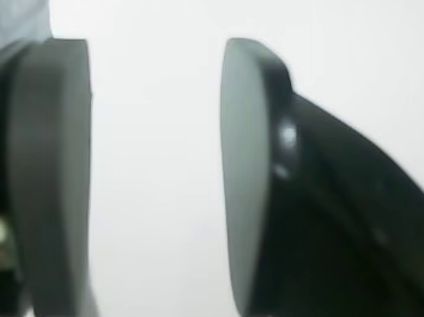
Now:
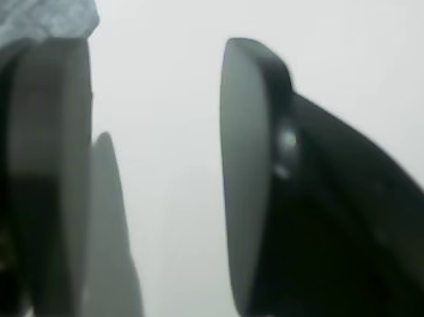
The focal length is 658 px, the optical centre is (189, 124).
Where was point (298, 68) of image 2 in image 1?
hidden
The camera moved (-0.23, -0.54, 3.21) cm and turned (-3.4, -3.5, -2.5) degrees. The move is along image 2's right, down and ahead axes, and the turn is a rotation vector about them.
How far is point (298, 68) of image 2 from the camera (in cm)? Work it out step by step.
In image 1: hidden, so can't triangulate
Depth: about 21.2 cm
